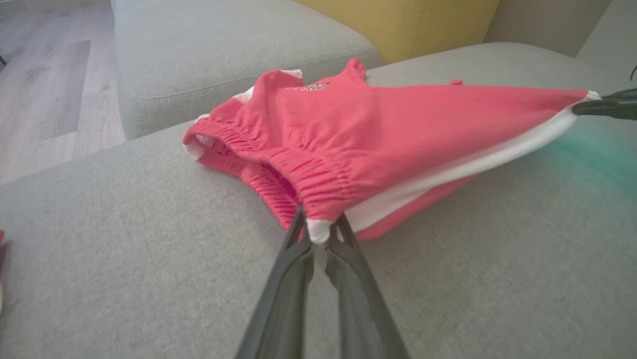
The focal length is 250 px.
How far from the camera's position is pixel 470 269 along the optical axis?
157mm

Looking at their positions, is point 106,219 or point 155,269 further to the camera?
point 106,219

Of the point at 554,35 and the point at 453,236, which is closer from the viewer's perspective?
the point at 453,236

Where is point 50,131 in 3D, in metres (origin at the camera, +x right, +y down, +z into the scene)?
(-1.002, -0.182, 0.895)

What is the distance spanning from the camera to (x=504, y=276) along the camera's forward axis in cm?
15.5

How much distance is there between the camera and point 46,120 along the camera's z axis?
94.5 centimetres

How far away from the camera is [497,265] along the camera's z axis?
0.523ft

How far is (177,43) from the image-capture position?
0.491 metres

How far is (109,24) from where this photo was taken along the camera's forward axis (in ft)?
6.092

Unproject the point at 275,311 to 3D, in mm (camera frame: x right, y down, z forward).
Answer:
(-10, 32, 59)

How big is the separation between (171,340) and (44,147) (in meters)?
1.139

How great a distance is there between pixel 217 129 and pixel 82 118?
1.161m

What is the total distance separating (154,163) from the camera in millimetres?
233

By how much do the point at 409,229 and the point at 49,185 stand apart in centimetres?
31.5

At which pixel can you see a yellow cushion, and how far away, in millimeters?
(400, 19), 566 millimeters

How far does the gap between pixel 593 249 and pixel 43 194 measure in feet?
1.465

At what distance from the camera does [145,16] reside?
0.637 meters

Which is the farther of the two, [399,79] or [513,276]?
[399,79]
